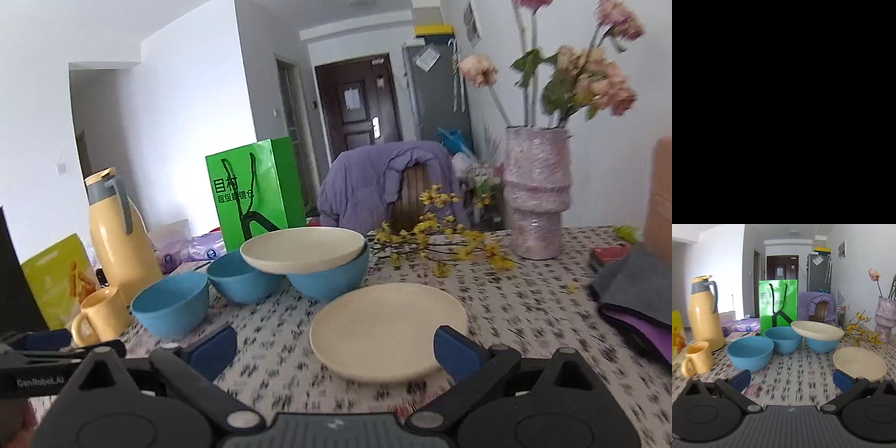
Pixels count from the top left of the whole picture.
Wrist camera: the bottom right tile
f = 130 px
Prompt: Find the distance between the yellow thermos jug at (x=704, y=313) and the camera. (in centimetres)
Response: 42.5 centimetres

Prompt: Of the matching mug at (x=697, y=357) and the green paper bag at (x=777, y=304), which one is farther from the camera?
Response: the green paper bag

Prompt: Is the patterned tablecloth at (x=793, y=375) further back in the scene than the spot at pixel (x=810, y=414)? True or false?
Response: true

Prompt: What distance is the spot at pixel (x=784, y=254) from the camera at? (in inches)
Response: 161.8 inches

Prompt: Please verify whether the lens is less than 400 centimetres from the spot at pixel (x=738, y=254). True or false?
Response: true

